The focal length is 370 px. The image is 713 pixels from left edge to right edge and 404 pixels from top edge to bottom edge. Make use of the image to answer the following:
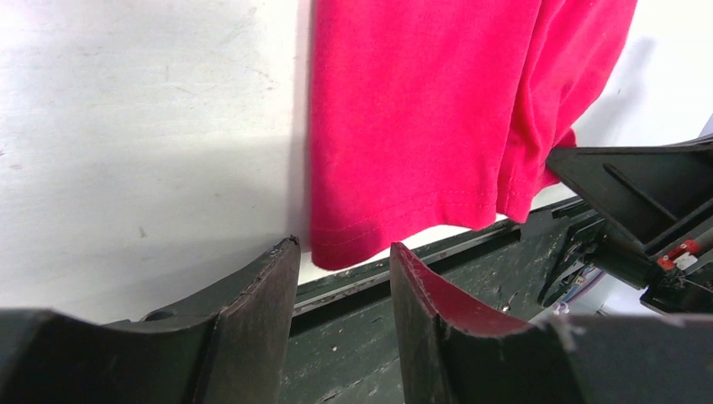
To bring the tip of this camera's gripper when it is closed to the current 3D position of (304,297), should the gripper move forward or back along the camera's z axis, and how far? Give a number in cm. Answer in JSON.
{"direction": "forward", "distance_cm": 2.6}

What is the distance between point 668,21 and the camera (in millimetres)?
281

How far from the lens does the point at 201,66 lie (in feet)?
0.33

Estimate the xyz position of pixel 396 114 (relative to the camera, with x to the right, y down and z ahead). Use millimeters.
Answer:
(17, -38, 148)

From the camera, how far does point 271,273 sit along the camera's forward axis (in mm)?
109

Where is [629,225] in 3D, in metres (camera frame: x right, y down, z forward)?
(0.170, 0.011, 0.223)

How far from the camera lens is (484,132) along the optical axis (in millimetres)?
178

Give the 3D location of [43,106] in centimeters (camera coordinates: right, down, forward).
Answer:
(-7.4, -2.4, 8.5)

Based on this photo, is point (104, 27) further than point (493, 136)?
No

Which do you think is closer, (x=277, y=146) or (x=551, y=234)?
(x=277, y=146)

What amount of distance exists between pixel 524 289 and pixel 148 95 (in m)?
0.36

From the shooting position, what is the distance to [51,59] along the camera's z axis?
0.08 metres

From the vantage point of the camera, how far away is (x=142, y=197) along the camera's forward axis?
10.8 centimetres

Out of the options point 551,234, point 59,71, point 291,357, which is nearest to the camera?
point 59,71

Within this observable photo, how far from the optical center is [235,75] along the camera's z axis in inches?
4.24

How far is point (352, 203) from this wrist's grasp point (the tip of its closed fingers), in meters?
0.02

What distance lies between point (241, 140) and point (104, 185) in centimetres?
4.1

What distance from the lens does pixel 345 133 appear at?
0.451 ft

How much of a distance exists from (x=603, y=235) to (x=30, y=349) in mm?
489

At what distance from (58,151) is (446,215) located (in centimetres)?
16.1

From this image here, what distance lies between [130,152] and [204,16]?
0.04 m

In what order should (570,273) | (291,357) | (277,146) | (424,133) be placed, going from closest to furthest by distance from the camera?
1. (277,146)
2. (424,133)
3. (291,357)
4. (570,273)

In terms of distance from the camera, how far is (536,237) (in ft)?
1.06

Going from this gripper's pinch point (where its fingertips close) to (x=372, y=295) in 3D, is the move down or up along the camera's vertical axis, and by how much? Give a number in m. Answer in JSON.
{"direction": "down", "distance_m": 0.034}

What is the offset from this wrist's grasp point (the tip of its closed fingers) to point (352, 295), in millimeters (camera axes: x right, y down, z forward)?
(4, 32, 52)

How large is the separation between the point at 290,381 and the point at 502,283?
0.681 ft
